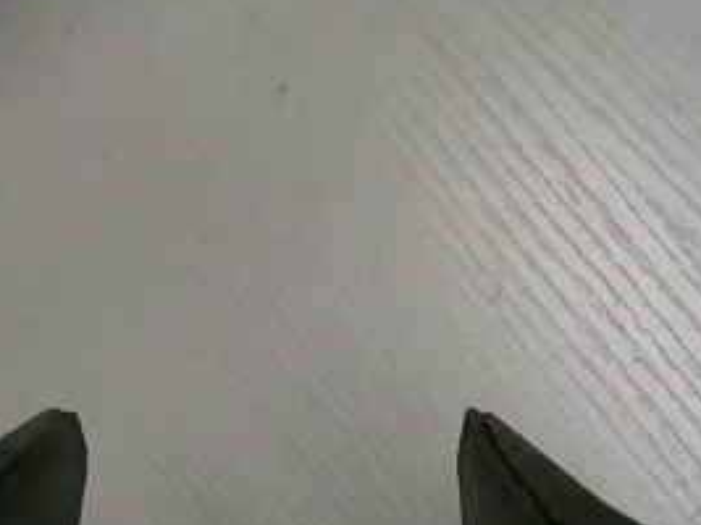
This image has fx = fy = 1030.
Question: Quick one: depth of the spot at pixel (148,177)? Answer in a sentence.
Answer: The depth is 11.3 in.

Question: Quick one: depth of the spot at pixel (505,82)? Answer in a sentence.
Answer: The depth is 10.6 in.

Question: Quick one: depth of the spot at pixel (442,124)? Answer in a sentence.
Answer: The depth is 10.7 in.

